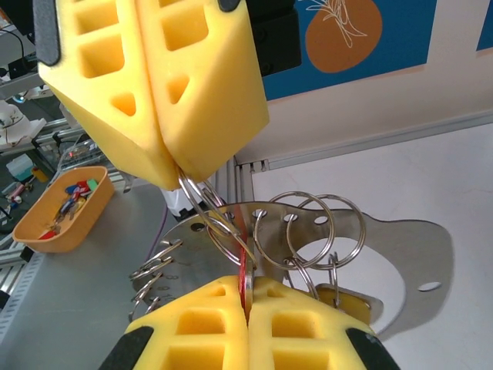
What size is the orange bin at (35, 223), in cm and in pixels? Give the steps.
True span ≈ 25.1 cm
Edge pixels: (35, 250), (105, 167)
Apparent span = √((105 - 35)² + (250 - 167)²) = 109 px
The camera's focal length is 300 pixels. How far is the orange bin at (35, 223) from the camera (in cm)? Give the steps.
Depth = focal length · true span / apparent span = 300 · 25.1 / 109 = 69.1 cm
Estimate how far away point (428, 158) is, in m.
0.65
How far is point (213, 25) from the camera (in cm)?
6.5
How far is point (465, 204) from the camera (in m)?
0.55
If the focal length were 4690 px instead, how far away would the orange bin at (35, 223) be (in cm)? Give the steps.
Depth = focal length · true span / apparent span = 4690 · 25.1 / 109 = 1080.0 cm
